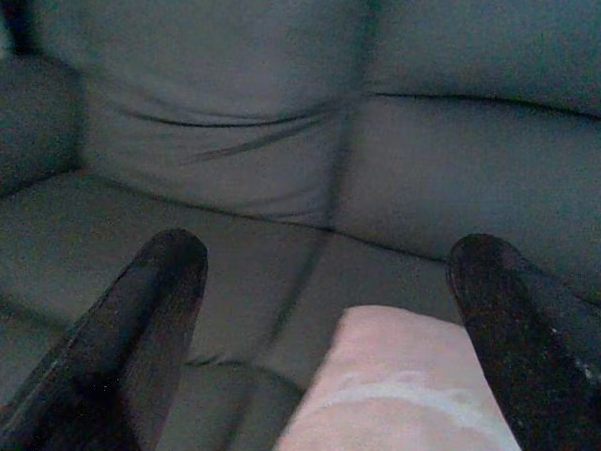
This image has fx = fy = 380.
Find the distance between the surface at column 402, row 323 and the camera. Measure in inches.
about 15.8 in

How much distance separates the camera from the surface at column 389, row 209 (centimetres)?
about 61.5 cm

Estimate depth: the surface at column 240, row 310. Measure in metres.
about 0.497 m

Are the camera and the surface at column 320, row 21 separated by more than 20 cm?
yes

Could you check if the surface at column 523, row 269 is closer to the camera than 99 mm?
yes

